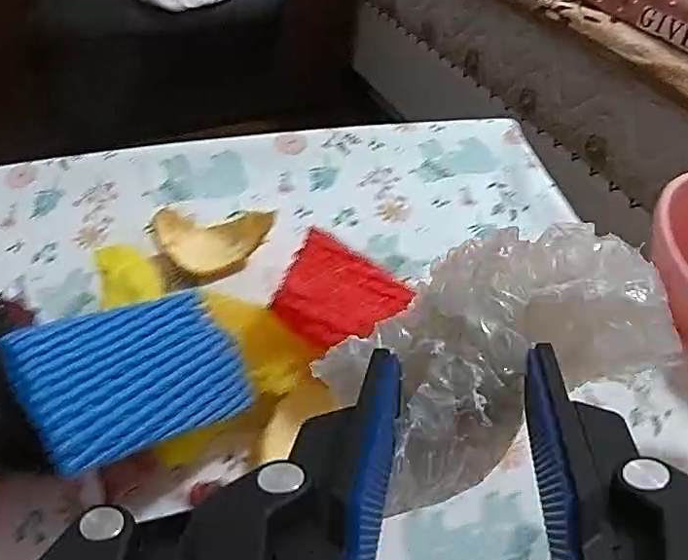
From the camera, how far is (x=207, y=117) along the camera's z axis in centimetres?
128.7

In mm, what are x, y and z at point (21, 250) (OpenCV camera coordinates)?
(-192, -12, 319)

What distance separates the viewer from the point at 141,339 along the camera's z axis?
210 mm

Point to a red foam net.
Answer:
(344,295)

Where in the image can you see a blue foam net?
[129, 392]

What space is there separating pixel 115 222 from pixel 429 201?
19.8 centimetres

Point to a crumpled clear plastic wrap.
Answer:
(519, 305)

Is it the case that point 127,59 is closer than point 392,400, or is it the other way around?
point 392,400

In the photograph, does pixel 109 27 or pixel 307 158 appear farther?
pixel 109 27

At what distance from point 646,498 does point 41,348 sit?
0.588 feet

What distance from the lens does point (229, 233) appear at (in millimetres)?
329

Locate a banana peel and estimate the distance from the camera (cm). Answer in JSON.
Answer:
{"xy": [212, 237], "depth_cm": 32.9}

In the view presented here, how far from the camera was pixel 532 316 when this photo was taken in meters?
0.134

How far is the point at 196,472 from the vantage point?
0.235 meters

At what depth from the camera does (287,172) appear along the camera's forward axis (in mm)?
386

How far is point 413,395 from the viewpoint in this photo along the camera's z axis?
13.4cm

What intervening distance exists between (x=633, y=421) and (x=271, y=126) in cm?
123.1

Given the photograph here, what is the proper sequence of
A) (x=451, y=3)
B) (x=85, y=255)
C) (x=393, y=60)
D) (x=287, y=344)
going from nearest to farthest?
(x=287, y=344) → (x=85, y=255) → (x=451, y=3) → (x=393, y=60)

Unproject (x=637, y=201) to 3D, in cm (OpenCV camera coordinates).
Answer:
(39.1, -10.2, 73.0)

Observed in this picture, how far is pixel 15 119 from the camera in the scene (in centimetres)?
109.3

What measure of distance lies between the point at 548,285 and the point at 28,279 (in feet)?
0.927
